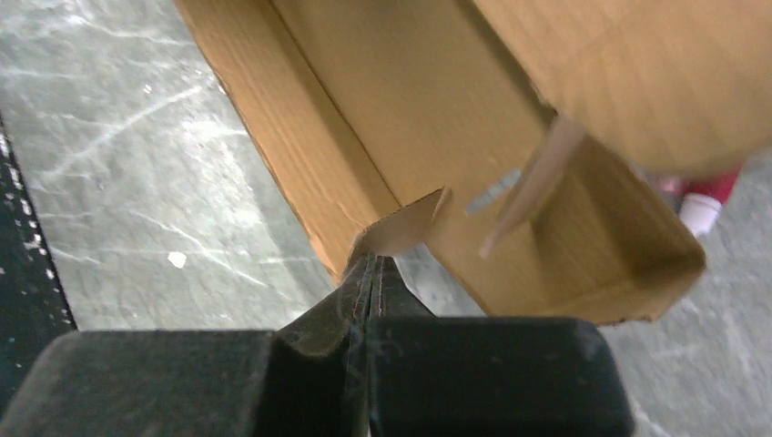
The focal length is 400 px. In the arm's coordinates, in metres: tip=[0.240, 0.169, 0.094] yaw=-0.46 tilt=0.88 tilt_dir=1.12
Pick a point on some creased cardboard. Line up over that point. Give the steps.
Creased cardboard: at (392, 111)
Spot straight below the gripper: (385, 248)
Gap right in the picture ≈ 0.005 m
Gap up in the picture ≈ 0.068 m
Picture right, in the arm's axes = (cos(yaw), sin(yaw)) = (cos(-0.46), sin(-0.46)) = (0.896, -0.444)
Picture up, in the arm's axes = (-sin(yaw), cos(yaw)) = (0.444, 0.896)
Move = gap right × picture right + gap up × picture up = 0.005 × (0.896, -0.444) + 0.068 × (0.444, 0.896) = (0.035, 0.059) m
Target = tip + move = (0.240, 0.169) + (0.035, 0.059) = (0.275, 0.228) m
Length of the move = √(0.035² + 0.059²) = 0.069 m
Lined up already (within 0.02 m)? 0.069 ≥ 0.02, so no
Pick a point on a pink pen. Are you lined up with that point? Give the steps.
Pink pen: at (705, 193)
Spot straight below the gripper: (385, 248)
Gap right in the picture ≈ 0.180 m
Gap up in the picture ≈ 0.032 m
Picture right, in the arm's axes = (cos(yaw), sin(yaw)) = (cos(-0.46), sin(-0.46)) = (0.896, -0.444)
Picture up, in the arm's axes = (-sin(yaw), cos(yaw)) = (0.444, 0.896)
Move = gap right × picture right + gap up × picture up = 0.180 × (0.896, -0.444) + 0.032 × (0.444, 0.896) = (0.175, -0.051) m
Target = tip + move = (0.240, 0.169) + (0.175, -0.051) = (0.415, 0.118) m
Length of the move = √(0.175² + (-0.051)²) = 0.182 m
Lined up (within 0.02 m)? 0.182 ≥ 0.02, so no
